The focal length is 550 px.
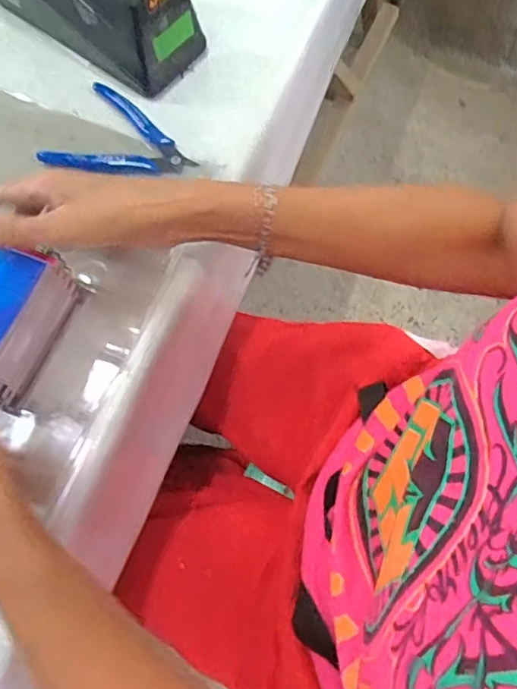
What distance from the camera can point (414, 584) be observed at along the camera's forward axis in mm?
255

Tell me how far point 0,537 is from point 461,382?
0.752 feet

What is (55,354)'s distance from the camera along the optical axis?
16.29 inches

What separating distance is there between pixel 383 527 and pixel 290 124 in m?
0.366

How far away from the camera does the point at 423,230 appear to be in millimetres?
349

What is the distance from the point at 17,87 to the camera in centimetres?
46.4

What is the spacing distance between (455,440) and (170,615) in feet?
1.239

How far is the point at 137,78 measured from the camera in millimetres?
439

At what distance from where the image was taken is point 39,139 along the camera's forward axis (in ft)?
1.452

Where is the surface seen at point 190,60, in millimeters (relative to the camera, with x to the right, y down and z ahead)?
(-60, -250, 458)

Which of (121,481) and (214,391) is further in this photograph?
(214,391)

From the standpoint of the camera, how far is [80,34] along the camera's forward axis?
1.435ft

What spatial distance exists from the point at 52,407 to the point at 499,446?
11.72 inches

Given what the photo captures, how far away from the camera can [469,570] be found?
23.5 cm

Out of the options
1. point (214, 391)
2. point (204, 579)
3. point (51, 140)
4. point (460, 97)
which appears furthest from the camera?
point (460, 97)

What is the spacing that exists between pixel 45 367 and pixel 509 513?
0.312 m

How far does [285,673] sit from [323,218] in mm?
378

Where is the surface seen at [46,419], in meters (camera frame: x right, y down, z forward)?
(-0.145, 0.048, 0.407)

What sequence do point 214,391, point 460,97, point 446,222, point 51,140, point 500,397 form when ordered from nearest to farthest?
point 500,397
point 446,222
point 51,140
point 214,391
point 460,97

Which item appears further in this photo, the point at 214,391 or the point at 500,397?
the point at 214,391

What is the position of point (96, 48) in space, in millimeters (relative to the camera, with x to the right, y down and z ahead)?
(-136, -248, 441)

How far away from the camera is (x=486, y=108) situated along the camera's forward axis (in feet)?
4.595

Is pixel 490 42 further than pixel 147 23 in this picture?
Yes
